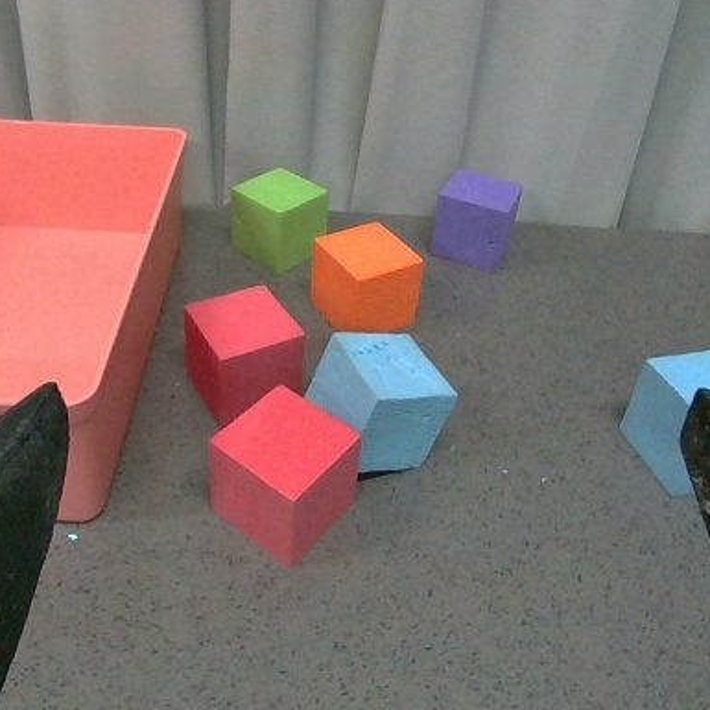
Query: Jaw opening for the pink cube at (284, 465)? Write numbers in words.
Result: Eight centimetres
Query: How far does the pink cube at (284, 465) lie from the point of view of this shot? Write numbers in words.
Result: Thirty-eight centimetres
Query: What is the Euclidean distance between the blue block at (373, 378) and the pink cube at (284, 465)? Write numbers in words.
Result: Seven centimetres
